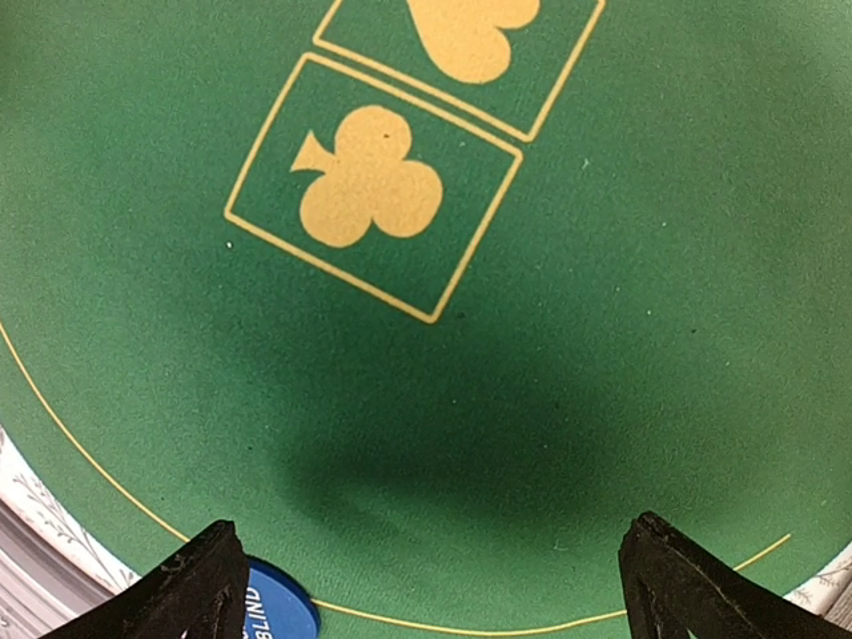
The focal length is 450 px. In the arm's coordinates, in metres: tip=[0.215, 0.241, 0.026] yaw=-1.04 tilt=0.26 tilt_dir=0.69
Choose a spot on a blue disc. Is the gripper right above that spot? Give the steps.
Blue disc: pixel (282, 611)
Spot straight below the gripper: (435, 509)
Gap right in the image ~ -0.048 m
Gap up in the image ~ -0.042 m
Image right, in the arm's axes = (cos(yaw), sin(yaw)) = (cos(-1.04), sin(-1.04)) = (0.506, -0.862)
Image up, in the arm's axes = (-sin(yaw), cos(yaw)) = (0.862, 0.506)
Move = gap right * image right + gap up * image up = -0.048 * (0.506, -0.862) + (-0.042) * (0.862, 0.506) = (-0.060, 0.020) m
New position = tip + move = (0.215, 0.241) + (-0.060, 0.020) = (0.155, 0.261) m
Length of the move = sqrt((-0.060)**2 + 0.020**2) = 0.063 m
Lined up (within 0.02 m)? 0.063 >= 0.02, so no
